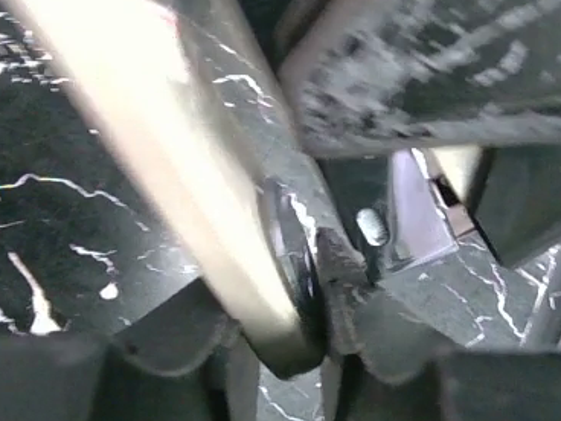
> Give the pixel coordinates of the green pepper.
I can't tell, because I don't see any green pepper.
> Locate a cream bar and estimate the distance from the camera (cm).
<112, 84>, 7 cm
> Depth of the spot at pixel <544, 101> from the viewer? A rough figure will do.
7 cm
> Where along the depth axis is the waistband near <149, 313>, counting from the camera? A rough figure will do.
I don't see the waistband anywhere in the frame.
